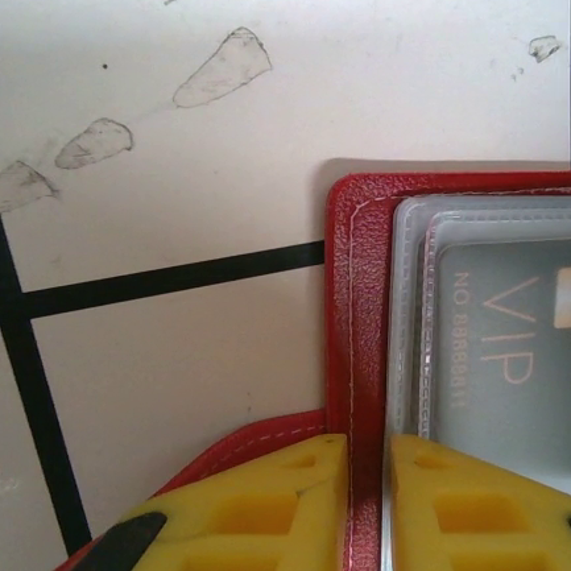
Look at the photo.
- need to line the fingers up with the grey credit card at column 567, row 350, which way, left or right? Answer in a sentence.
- The grey credit card at column 567, row 350 is positioned to the gripper's right.
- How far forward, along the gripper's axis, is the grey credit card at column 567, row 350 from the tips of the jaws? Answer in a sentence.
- Depth-wise, along the approach, the grey credit card at column 567, row 350 lies in front of the fingers by 9 mm.
